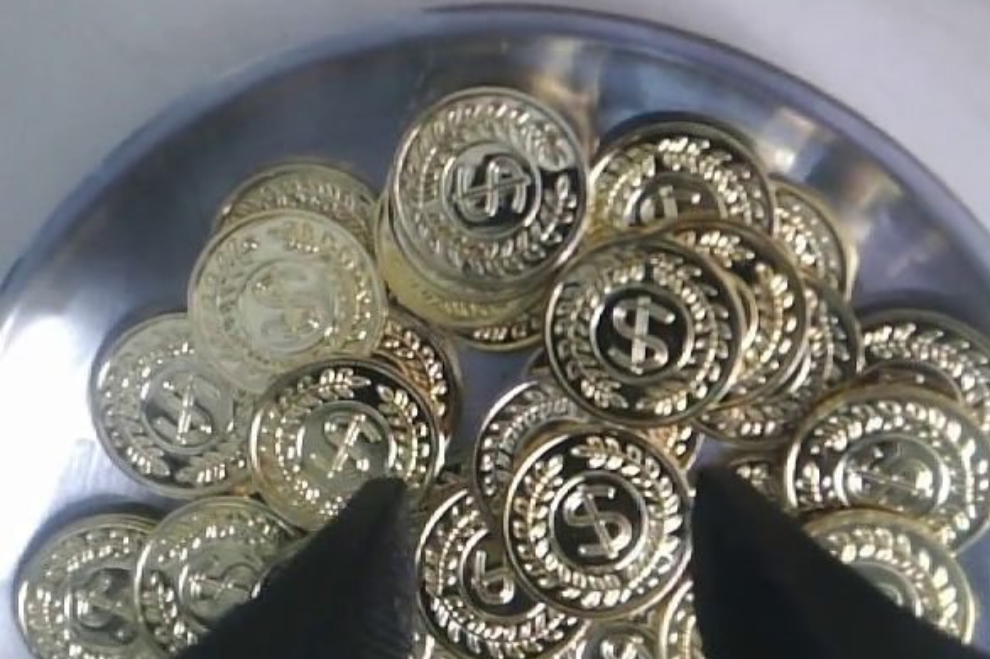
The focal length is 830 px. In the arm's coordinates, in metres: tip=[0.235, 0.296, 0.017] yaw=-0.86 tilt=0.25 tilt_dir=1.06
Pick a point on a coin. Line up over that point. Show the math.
Coin: pixel (171, 419)
Where the gripper would land: (558, 468)
Gap right in the picture ≈ -0.073 m
Gap up in the picture ≈ 0.006 m
Picture right, in the arm's axes = (cos(yaw), sin(yaw)) = (cos(-0.86), sin(-0.86)) = (0.652, -0.758)
Picture up, in the arm's axes = (-sin(yaw), cos(yaw)) = (0.758, 0.652)
Move = gap right · picture right + gap up · picture up = -0.073 · (0.652, -0.758) + 0.006 · (0.758, 0.652) = (-0.043, 0.059) m
Target = tip + move = (0.235, 0.296) + (-0.043, 0.059) = (0.192, 0.355) m
Length of the move = √((-0.043)² + 0.059²) = 0.073 m
Already lined up (within 0.02 m)? 0.073 ≥ 0.02, so no
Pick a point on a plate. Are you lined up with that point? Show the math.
Plate: pixel (110, 259)
Where the gripper would land: (558, 468)
Gap right in the picture ≈ -0.083 m
Gap up in the picture ≈ 0.036 m
Picture right, in the arm's axes = (cos(yaw), sin(yaw)) = (cos(-0.86), sin(-0.86)) = (0.652, -0.758)
Picture up, in the arm's axes = (-sin(yaw), cos(yaw)) = (0.758, 0.652)
Move = gap right · picture right + gap up · picture up = -0.083 · (0.652, -0.758) + 0.036 · (0.758, 0.652) = (-0.027, 0.086) m
Target = tip + move = (0.235, 0.296) + (-0.027, 0.086) = (0.208, 0.382) m
Length of the move = √((-0.027)² + 0.086²) = 0.090 m
Lined up (within 0.02 m)? 0.090 ≥ 0.02, so no
